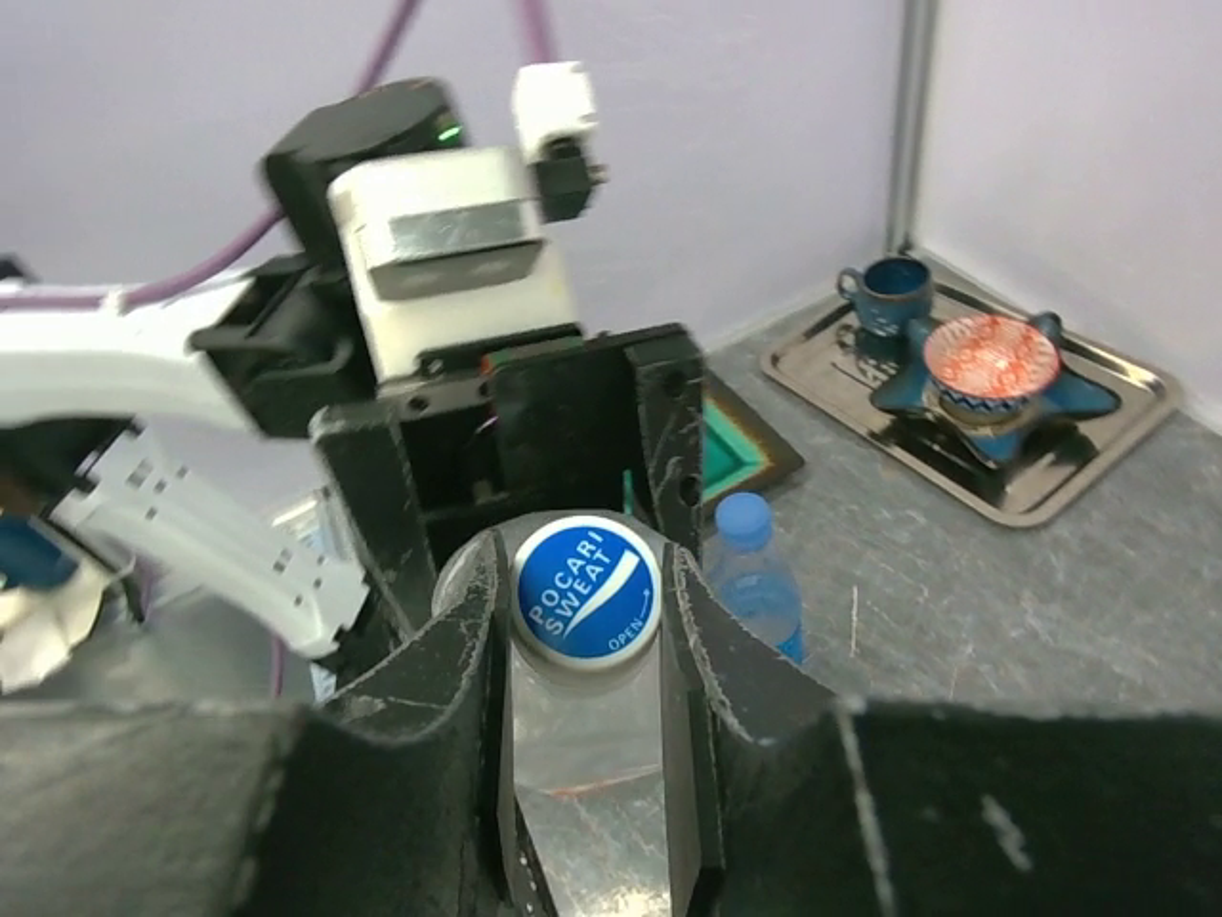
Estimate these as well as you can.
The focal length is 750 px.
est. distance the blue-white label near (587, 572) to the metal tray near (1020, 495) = 661 mm
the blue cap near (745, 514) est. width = 32 mm
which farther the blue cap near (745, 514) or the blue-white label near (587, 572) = The blue cap
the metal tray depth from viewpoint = 671 mm
